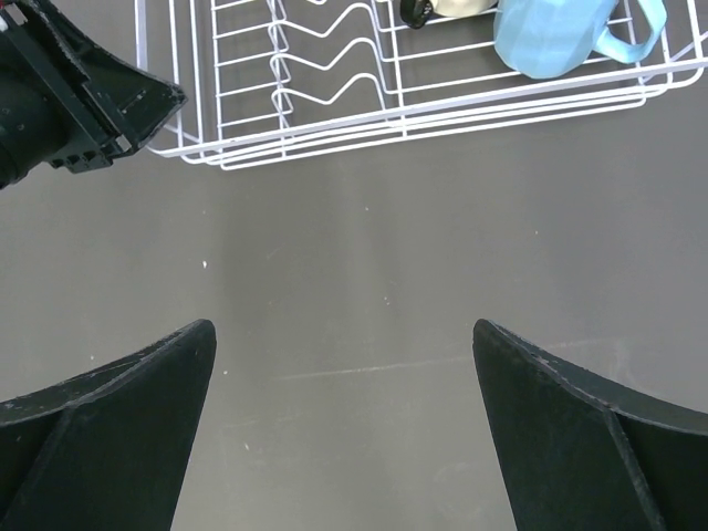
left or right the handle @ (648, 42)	Right
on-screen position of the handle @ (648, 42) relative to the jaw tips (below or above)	Above
